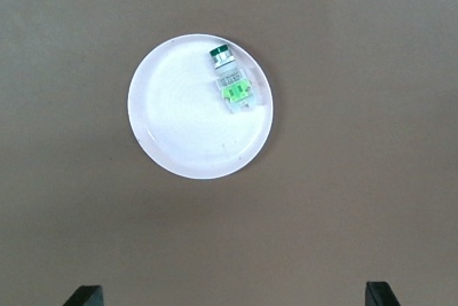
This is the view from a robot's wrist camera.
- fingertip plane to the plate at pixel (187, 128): 420 mm
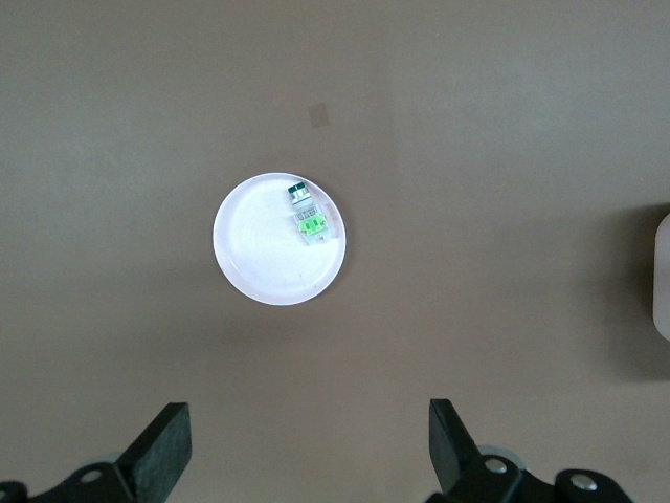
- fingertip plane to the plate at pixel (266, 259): 420 mm
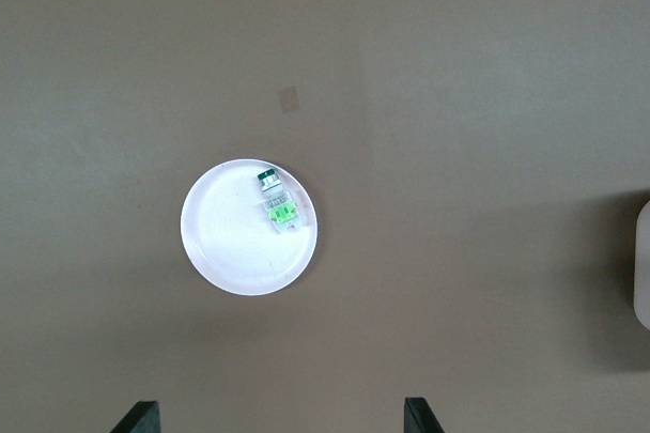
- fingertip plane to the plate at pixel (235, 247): 417 mm
